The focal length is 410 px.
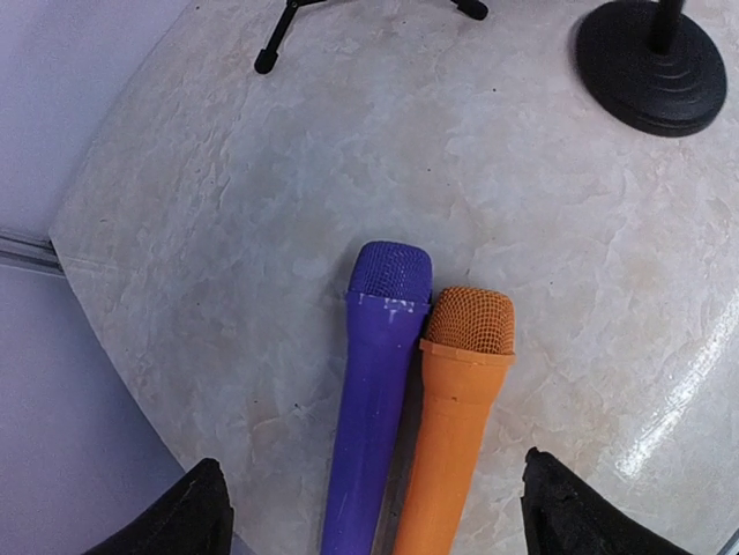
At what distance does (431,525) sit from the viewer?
0.621 feet

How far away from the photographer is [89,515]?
0.217 m

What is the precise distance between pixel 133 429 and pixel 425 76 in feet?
1.290

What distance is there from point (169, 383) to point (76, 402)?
11.5 cm

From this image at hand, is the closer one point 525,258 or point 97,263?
point 525,258

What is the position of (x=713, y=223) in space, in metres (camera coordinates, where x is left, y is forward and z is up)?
(-0.207, 0.184, 0.033)

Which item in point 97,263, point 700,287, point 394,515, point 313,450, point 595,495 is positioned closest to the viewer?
point 595,495

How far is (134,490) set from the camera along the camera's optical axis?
268mm

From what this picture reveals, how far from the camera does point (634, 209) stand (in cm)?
20.4

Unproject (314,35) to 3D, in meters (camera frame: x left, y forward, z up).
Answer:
(0.048, 0.304, 0.206)

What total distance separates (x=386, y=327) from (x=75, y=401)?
31.7cm

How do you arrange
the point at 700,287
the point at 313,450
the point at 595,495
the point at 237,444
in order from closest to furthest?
the point at 595,495 < the point at 700,287 < the point at 313,450 < the point at 237,444

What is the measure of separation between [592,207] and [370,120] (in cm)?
15.9

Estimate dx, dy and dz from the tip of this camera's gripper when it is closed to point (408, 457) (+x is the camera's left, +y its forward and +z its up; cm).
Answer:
(-2.1, 13.4, -5.6)

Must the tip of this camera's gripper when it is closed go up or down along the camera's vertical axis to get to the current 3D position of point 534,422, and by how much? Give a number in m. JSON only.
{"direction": "down", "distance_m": 0.031}

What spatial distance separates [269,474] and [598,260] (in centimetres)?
25.4

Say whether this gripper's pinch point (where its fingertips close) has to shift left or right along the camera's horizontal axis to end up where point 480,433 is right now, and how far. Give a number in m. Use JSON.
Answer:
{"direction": "right", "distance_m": 0.055}

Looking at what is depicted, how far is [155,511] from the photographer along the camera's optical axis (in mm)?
65

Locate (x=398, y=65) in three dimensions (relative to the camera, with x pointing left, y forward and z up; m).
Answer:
(-0.021, 0.271, 0.155)

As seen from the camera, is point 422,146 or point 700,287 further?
point 422,146

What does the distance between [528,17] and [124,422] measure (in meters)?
0.489

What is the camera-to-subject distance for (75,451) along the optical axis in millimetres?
257

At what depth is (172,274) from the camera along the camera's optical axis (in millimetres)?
314

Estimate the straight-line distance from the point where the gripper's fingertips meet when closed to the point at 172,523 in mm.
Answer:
50

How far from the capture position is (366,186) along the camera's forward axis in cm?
26.5

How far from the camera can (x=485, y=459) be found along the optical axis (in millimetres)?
214

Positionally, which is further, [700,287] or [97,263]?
[97,263]
